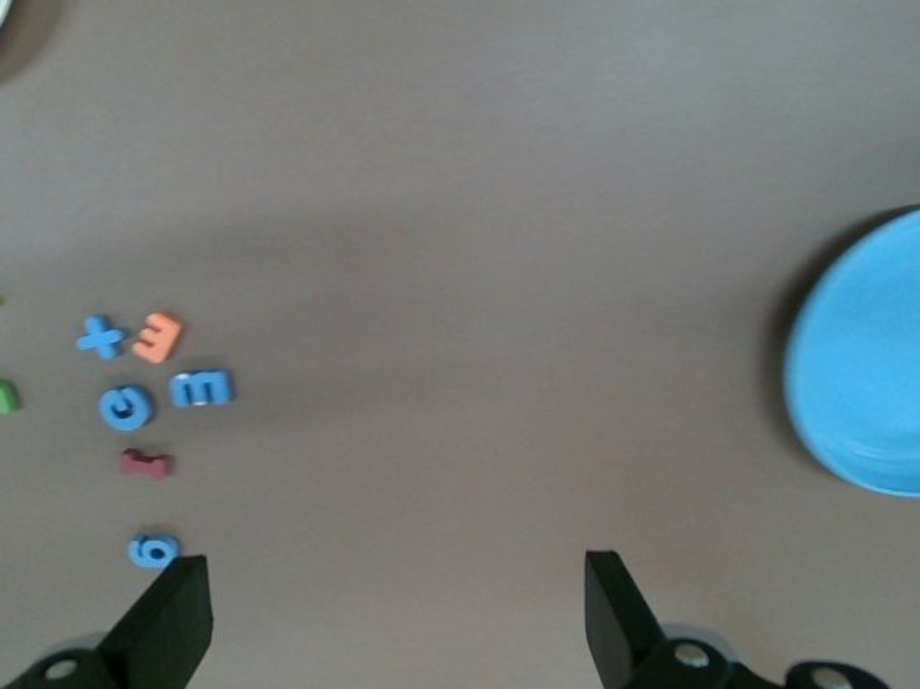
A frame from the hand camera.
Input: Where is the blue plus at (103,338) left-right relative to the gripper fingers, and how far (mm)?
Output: 210mm left.
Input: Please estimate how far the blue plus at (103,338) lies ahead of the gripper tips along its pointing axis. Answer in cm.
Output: 26.4cm.
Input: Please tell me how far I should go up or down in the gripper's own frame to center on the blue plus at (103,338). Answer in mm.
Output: 25mm up.
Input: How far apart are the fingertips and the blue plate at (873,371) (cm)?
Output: 39.9cm.
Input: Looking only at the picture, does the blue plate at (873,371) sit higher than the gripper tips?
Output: Yes.
